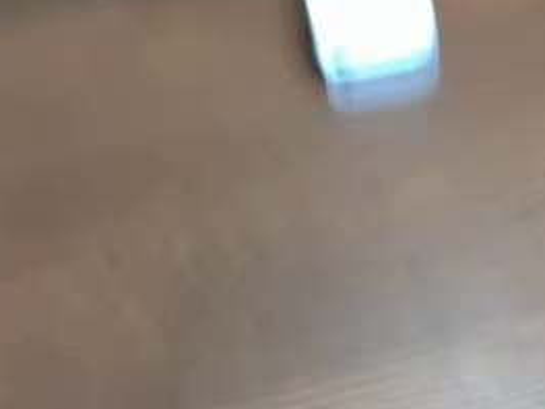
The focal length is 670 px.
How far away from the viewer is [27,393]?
16.65 inches

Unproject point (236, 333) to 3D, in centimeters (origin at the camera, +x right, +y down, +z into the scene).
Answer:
(-2.0, 7.9, 42.1)

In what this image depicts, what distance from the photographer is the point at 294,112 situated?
516mm

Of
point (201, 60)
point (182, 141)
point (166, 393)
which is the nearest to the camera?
point (166, 393)

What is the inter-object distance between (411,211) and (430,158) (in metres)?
0.05

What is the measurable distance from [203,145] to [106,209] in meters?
0.08

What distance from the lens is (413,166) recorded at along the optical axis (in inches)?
18.50

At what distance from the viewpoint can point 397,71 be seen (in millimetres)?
513

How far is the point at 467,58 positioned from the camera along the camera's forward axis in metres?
0.52

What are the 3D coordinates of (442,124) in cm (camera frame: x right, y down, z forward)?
(12.7, -5.9, 48.8)

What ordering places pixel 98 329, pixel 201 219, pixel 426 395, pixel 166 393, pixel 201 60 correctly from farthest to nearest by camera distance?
pixel 201 60
pixel 201 219
pixel 98 329
pixel 166 393
pixel 426 395

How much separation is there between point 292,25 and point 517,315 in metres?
0.31

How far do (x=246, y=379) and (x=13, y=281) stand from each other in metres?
0.17

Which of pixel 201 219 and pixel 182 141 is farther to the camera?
pixel 182 141

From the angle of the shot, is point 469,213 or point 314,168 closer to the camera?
point 469,213

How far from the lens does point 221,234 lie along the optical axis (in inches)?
18.27

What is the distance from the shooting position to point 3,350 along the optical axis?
0.44m

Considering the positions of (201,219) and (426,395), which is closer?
(426,395)

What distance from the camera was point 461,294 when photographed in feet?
1.34

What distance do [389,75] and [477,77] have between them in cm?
7.0

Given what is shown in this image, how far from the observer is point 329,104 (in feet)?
1.69

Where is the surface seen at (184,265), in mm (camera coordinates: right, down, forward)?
(-54, 40, 455)

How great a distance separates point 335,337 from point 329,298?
0.088 feet
